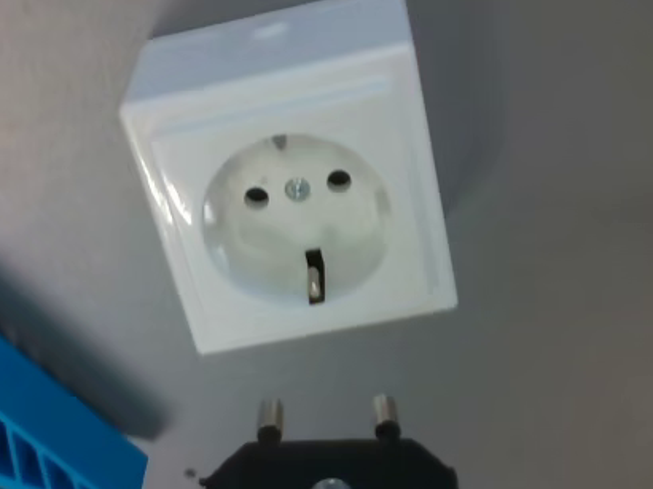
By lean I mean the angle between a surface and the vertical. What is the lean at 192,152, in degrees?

89

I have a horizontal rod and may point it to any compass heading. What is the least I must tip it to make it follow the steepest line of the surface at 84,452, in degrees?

90

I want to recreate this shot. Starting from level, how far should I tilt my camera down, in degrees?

64

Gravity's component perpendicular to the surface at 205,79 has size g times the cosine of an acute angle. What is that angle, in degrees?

87

